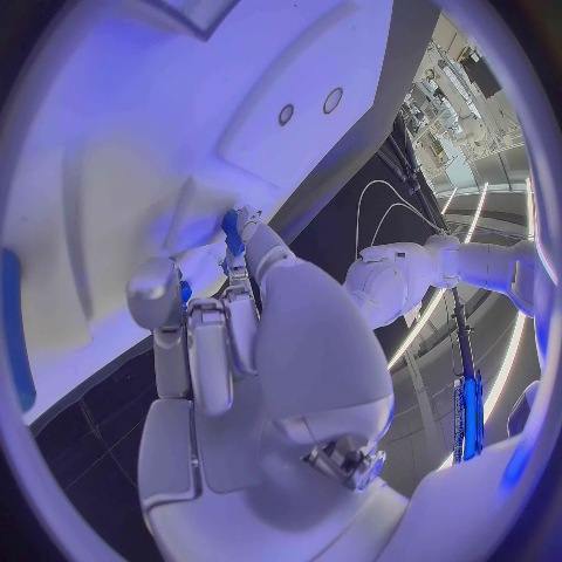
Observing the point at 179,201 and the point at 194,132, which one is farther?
the point at 179,201

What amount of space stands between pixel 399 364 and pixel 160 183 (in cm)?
319.7

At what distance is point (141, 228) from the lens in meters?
0.07

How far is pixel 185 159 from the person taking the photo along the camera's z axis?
0.212 feet

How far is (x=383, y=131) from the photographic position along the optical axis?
0.29 metres

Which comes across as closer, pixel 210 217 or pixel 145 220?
pixel 145 220

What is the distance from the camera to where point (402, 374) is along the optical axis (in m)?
1.99

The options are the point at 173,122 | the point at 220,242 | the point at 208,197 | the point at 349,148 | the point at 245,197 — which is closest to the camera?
the point at 173,122

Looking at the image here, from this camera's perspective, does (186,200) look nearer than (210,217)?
Yes

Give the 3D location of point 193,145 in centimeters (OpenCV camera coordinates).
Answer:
(-4.1, -5.5, 6.2)

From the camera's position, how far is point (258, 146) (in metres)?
0.09

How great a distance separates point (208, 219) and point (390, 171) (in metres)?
0.75

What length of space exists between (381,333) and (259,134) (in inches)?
46.00

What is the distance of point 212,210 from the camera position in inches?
4.28

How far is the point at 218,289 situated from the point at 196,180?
0.27 metres

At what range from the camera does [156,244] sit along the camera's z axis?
9.1 centimetres

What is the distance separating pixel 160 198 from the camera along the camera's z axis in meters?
0.07

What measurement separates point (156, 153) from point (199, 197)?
41mm

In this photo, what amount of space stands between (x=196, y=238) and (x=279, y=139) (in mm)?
89

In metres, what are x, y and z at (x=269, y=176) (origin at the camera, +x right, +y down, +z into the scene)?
(-0.005, -0.073, 0.126)

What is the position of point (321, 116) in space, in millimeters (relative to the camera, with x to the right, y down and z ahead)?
(38, -110, 101)

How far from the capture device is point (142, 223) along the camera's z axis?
0.07 metres

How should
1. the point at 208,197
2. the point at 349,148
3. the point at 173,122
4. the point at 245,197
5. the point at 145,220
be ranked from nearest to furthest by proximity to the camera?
the point at 173,122 → the point at 145,220 → the point at 208,197 → the point at 245,197 → the point at 349,148
